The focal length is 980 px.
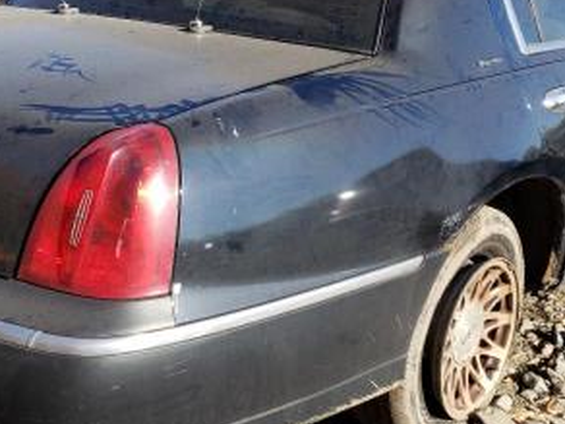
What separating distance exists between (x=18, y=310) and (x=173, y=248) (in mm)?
349

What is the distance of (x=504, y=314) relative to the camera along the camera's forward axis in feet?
10.7

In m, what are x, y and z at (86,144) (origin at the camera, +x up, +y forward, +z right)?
(0.15, 2.10, -0.43)

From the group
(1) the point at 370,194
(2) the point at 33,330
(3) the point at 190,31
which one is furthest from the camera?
(3) the point at 190,31

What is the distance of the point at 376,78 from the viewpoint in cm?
257

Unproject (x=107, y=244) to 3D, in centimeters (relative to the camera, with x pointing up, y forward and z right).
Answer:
(-7, 205, -37)

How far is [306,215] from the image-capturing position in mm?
2279

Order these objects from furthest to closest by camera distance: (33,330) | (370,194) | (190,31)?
(190,31)
(370,194)
(33,330)

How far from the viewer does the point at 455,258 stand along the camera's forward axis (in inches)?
109

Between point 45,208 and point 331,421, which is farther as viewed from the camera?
point 331,421

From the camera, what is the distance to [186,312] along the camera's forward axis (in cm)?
210

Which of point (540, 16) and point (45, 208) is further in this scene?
point (540, 16)

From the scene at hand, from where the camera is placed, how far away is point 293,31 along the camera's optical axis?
2.82 meters

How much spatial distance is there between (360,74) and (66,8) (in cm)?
119

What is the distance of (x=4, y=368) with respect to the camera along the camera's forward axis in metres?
2.01

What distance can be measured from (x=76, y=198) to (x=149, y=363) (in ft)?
1.25

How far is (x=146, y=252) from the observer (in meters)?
2.06

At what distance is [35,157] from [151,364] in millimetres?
520

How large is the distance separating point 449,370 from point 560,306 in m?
1.33

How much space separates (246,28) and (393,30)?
45 centimetres

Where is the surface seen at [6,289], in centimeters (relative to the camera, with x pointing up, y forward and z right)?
(-17, 210, -60)

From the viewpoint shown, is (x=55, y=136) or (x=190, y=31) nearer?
(x=55, y=136)

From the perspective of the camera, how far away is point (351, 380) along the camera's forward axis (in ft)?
8.20
